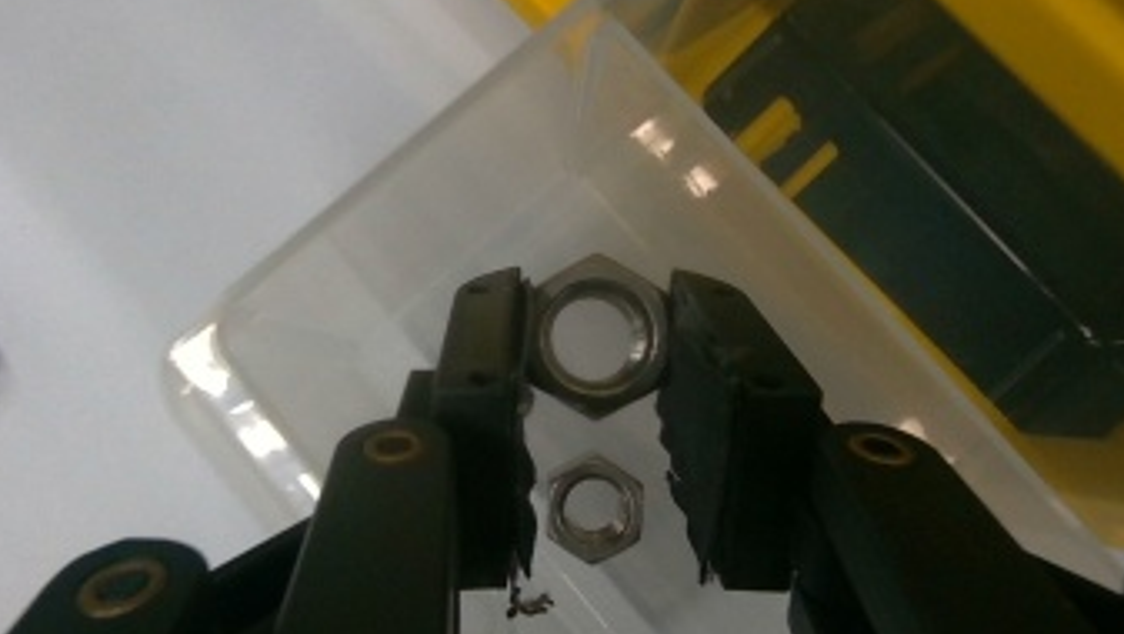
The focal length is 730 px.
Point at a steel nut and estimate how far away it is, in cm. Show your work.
Position in the image: (595, 542)
Edges: (595, 455), (595, 562)
Apparent size = 562 - 455 = 107 px
Physical size ≈ 2.2 cm
Distance = focal length × physical size / apparent size = 730 × 2.2 / 107 = 15.0 cm
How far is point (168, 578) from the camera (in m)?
0.058
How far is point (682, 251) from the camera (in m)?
0.195
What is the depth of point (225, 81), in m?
0.202
